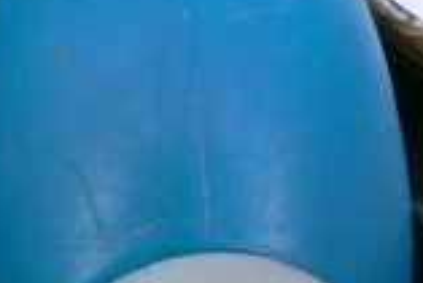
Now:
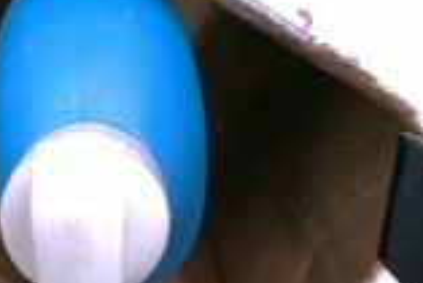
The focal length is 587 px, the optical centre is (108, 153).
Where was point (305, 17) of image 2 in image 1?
out of view
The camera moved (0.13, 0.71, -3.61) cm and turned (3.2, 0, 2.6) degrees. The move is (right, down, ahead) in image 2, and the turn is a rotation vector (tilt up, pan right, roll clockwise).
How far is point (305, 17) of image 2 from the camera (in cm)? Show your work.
Match in image 1: out of view, so can't triangulate
Estimated depth ~ 28.4 cm
